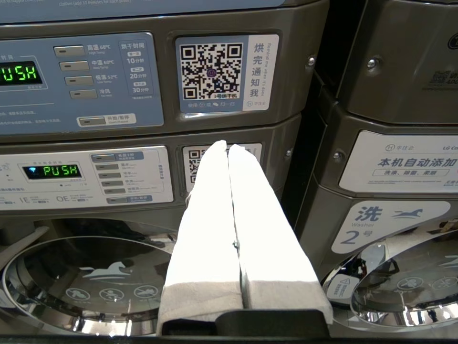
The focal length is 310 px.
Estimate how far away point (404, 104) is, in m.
0.35
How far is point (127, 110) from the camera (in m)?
0.33
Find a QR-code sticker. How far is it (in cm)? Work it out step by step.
Position in the image: (212, 61)
Edges: (181, 72), (241, 70)
Span in pixels = √((241 − 181)² + (72 − 70)²) = 60 px
True span ≈ 6.1 cm
Depth = focal length × true span / span in pixels = 310 × 6.1 / 60 = 31.5 cm
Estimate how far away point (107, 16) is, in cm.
26.8
